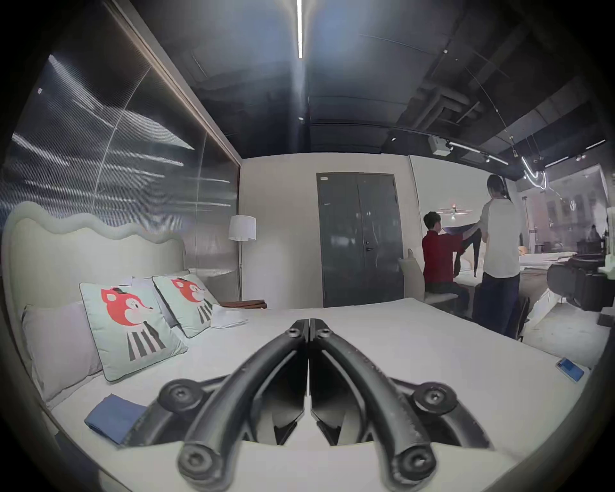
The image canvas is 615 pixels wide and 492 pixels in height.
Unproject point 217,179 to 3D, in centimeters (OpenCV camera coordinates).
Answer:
(-124.4, -92.4, 221.0)

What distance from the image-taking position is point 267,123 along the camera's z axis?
9.820ft

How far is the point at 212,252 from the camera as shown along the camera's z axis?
2.048m

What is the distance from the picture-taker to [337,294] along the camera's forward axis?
2.847 m

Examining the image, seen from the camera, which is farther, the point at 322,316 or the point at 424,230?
the point at 424,230

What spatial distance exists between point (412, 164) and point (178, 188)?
12.276 ft

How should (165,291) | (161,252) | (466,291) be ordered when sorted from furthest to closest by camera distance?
(466,291), (161,252), (165,291)

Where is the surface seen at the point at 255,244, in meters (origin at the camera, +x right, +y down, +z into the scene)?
(-0.839, -0.033, 2.869)

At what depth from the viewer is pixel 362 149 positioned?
2.888m

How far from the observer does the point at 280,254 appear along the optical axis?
286.7 centimetres

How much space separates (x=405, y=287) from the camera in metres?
1.672

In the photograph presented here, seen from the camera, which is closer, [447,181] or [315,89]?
[315,89]

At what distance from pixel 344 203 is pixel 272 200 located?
46.65 inches

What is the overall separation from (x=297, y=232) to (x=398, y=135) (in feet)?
9.399

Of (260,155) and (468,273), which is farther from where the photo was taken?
(260,155)

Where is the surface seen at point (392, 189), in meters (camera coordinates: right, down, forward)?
(1.520, -1.027, 2.936)

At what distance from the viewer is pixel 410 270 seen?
57.78 inches

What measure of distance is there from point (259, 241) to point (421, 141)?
3.866 m

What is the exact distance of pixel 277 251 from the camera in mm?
2869

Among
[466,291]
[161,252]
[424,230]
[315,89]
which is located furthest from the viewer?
[424,230]

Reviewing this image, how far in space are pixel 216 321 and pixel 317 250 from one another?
2116mm

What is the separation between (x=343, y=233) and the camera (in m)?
2.905

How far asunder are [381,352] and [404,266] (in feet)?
3.848
